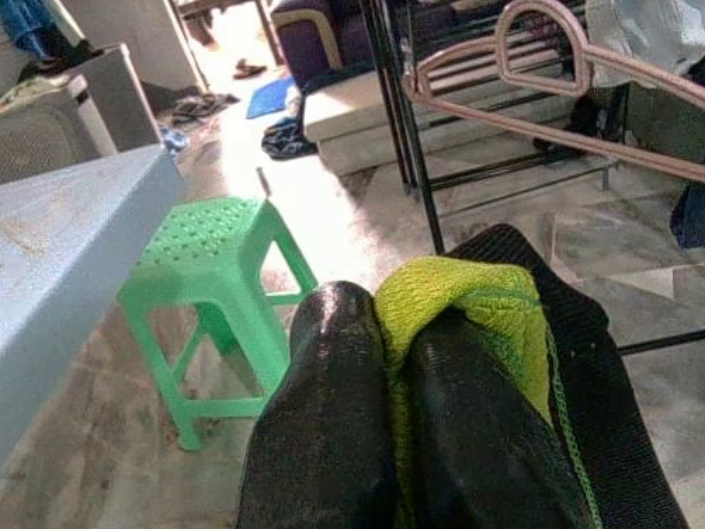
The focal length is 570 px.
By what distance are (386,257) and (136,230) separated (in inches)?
42.60

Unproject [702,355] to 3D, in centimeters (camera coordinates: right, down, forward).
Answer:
(60.3, 15.7, 97.9)

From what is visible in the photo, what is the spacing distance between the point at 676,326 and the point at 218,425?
0.896 m

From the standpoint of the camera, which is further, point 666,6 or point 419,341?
point 666,6

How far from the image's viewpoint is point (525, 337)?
0.090m

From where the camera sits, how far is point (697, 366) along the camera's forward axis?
0.964 m

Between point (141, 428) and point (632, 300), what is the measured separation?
1.038 metres

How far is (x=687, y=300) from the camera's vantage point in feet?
3.587

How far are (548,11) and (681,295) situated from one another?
920 millimetres

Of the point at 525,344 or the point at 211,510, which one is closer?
the point at 525,344

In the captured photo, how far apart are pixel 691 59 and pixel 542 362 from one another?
474 mm

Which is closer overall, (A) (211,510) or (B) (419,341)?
(B) (419,341)

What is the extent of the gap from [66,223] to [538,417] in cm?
41.2

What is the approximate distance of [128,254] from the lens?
1.356 feet

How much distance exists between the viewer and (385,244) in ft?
5.006

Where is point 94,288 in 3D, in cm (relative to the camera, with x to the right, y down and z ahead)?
(-16.8, 1.6, 37.1)

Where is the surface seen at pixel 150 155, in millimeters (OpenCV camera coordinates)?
(-169, -92, 482)

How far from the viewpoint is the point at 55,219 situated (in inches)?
16.44

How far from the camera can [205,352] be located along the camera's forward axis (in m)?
1.338

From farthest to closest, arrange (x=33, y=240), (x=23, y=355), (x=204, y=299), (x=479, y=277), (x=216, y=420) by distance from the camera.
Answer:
(x=216, y=420) > (x=204, y=299) > (x=33, y=240) > (x=23, y=355) > (x=479, y=277)

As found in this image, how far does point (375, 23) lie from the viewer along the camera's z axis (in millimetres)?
1163

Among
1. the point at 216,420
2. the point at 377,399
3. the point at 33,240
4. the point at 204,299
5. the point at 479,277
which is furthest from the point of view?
the point at 216,420

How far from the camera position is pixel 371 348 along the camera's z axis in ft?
0.236
